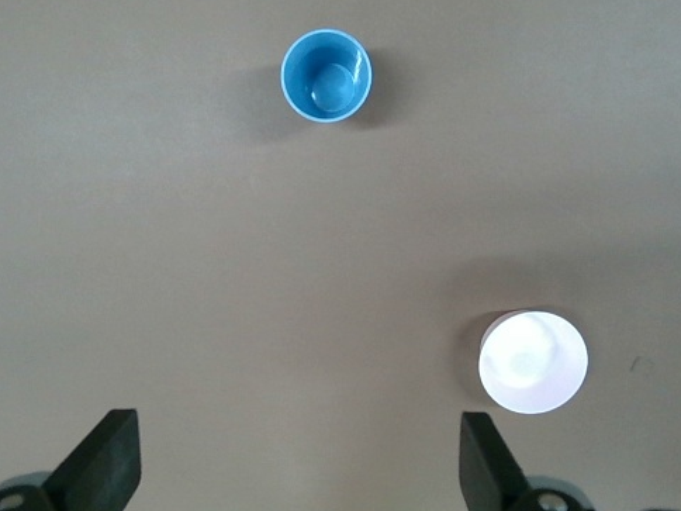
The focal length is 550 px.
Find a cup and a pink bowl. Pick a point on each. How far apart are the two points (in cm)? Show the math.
Cup: at (327, 76), depth ≈ 59.1 cm
Pink bowl: at (533, 363), depth ≈ 63.1 cm
Gap across the image ≈ 40.0 cm
Depth gap = 63.1 - 59.1 = 4.0 cm
Total distance = √(gap across the image² + depth gap²) = √(40.0² + 4.0²) = 40.2 cm
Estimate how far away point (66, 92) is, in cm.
60.7
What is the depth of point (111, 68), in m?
0.601
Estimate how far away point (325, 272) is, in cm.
63.1
